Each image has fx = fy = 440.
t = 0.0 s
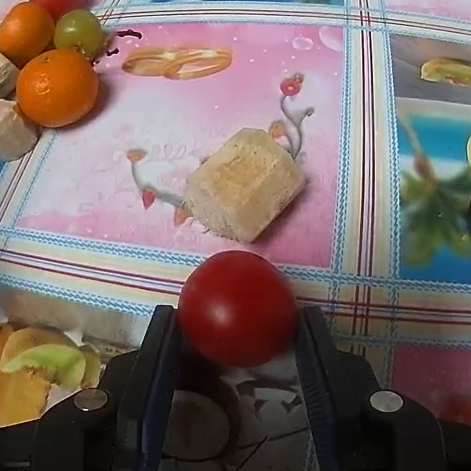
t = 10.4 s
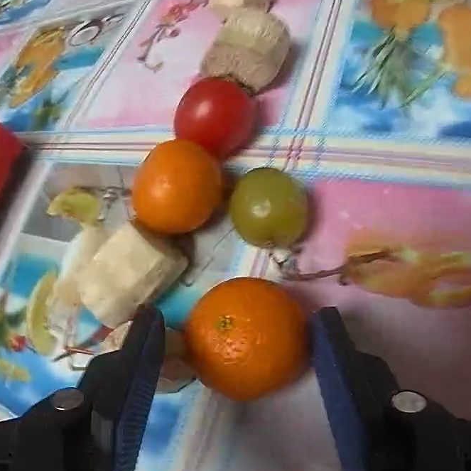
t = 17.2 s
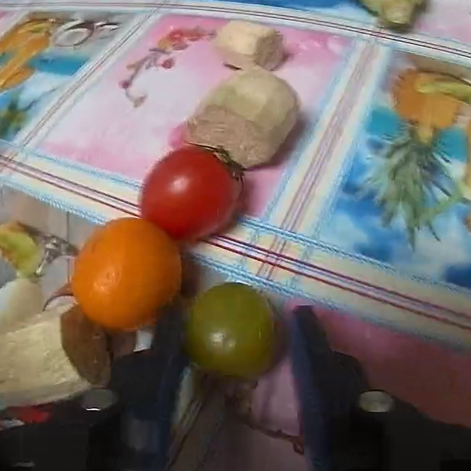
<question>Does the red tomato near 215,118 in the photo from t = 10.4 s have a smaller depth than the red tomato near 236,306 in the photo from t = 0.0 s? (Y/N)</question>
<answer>N</answer>
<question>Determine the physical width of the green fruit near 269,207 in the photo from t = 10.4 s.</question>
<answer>2.7cm</answer>
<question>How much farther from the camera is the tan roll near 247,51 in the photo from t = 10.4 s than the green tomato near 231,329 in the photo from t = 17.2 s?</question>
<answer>6.2cm</answer>
